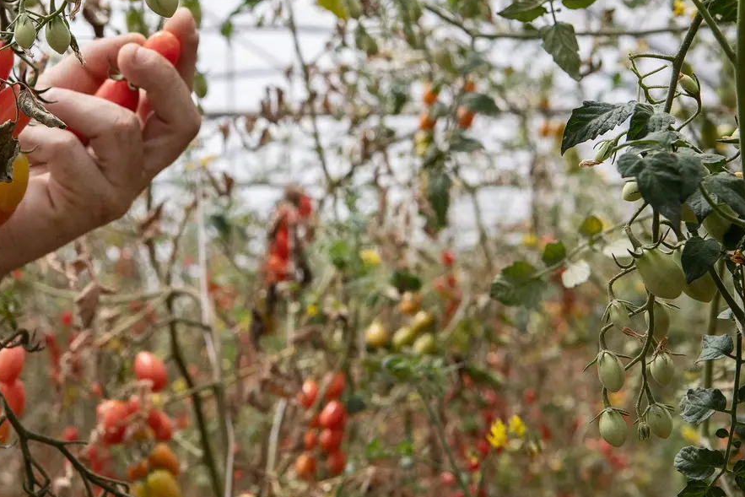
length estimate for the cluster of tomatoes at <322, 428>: 0.10 meters
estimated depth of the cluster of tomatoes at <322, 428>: 1.28 meters
